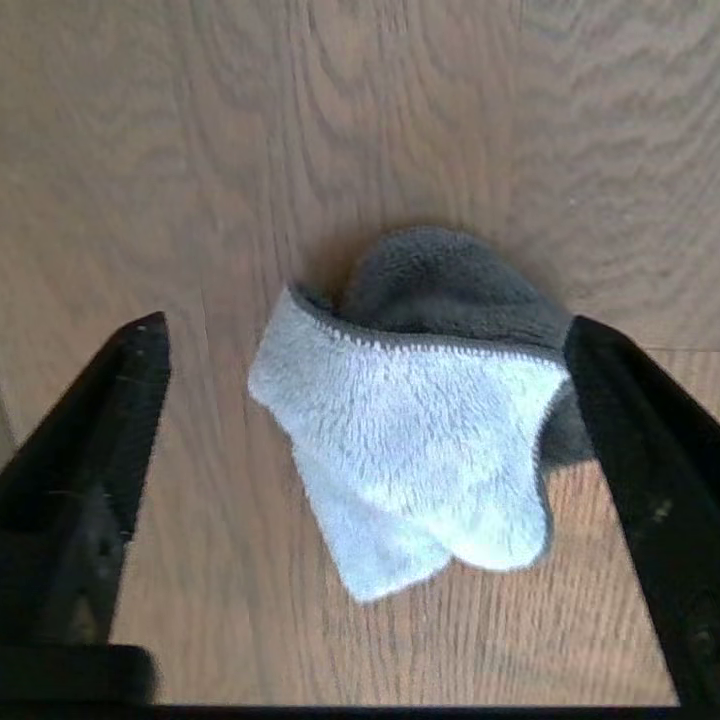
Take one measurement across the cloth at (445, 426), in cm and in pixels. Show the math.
Physical size ≈ 12.9 cm
Edges: (364, 258), (514, 568)
Size in the image = √((514 - 364)² + (568 - 258)²) = 344 px
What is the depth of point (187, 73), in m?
0.233
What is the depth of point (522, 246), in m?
0.242
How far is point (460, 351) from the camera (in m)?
0.205
